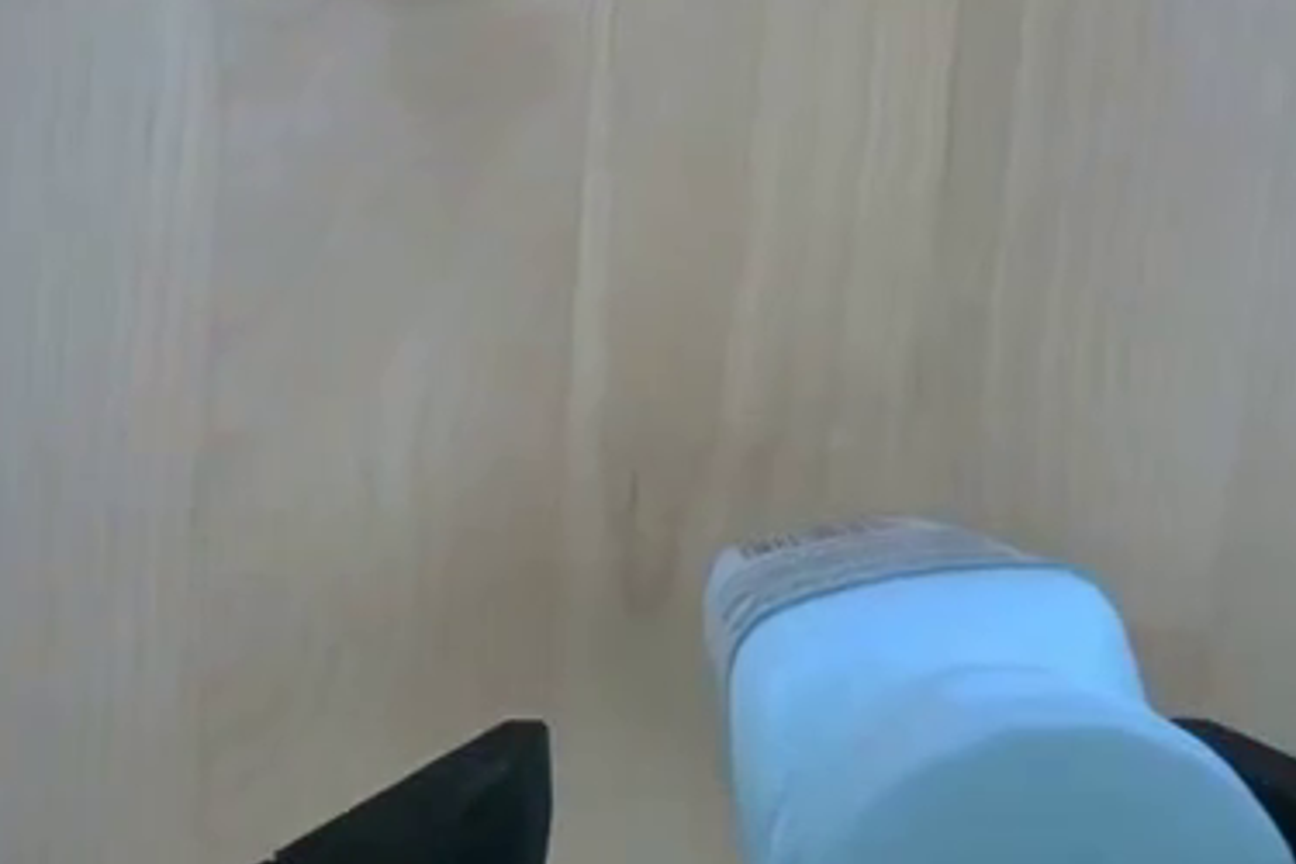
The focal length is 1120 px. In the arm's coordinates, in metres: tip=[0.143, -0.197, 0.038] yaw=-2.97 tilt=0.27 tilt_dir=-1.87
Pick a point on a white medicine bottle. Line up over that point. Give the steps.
White medicine bottle: pixel (962, 786)
Where the gripper would land: (849, 783)
Offset right in the image ≈ -0.001 m
Offset up in the image ≈ 0.011 m
Image right, in the arm's axes = (cos(yaw), sin(yaw)) = (cos(-2.97), sin(-2.97)) = (-0.985, -0.171)
Image up, in the arm's axes = (-sin(yaw), cos(yaw)) = (0.171, -0.985)
Move = offset right * image right + offset up * image up = -0.001 * (-0.985, -0.171) + 0.011 * (0.171, -0.985) = (0.003, -0.011) m
Target = tip + move = (0.143, -0.197) + (0.003, -0.011) = (0.146, -0.208) m
Distance to move = sqrt(0.003^2 + (-0.011)^2) = 0.011 m
Lined up to begin with (within 0.02 m)? 0.011 < 0.02, so yes
